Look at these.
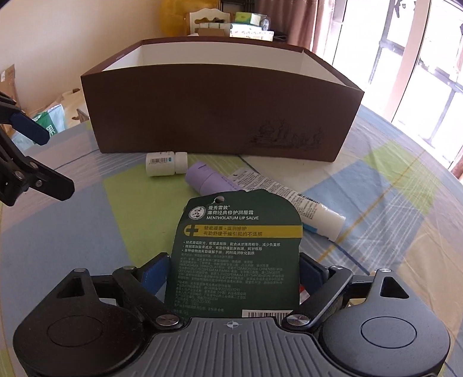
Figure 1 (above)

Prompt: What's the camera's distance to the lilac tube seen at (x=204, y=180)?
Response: 21.9 cm from the camera.

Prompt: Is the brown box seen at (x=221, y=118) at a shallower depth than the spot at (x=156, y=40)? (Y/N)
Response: Y

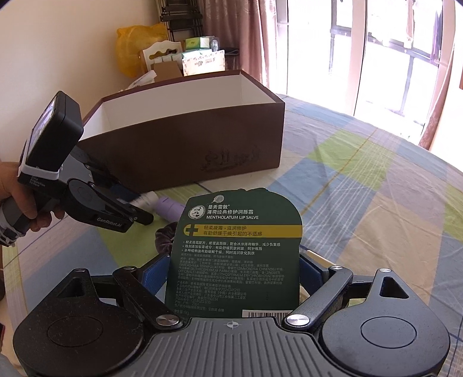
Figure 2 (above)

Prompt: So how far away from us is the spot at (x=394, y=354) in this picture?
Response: The camera is 3.2 cm from the spot at (x=394, y=354).

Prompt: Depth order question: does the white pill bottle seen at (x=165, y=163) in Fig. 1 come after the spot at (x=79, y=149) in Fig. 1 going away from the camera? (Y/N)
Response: N

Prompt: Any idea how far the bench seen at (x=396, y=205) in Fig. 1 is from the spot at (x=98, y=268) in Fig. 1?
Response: roughly 37.1 cm

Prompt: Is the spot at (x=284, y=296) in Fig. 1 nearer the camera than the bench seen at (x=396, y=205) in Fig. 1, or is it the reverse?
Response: The spot at (x=284, y=296) in Fig. 1, by the look of it.

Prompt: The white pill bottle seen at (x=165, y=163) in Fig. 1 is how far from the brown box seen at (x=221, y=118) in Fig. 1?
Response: About 8.2 cm apart.

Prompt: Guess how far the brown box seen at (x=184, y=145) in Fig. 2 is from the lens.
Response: The brown box seen at (x=184, y=145) in Fig. 2 sits about 31.0 cm away.

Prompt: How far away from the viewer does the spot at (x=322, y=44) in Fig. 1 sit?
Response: The camera is 124.2 cm from the spot at (x=322, y=44) in Fig. 1.

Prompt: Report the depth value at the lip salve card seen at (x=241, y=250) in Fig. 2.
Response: Its depth is about 13.0 cm.

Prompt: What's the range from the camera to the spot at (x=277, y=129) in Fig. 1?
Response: Roughly 26.4 cm.

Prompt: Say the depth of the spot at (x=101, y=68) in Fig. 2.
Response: Depth: 127.4 cm.

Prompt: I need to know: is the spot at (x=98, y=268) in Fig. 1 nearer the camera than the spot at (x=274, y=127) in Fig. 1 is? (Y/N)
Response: Y

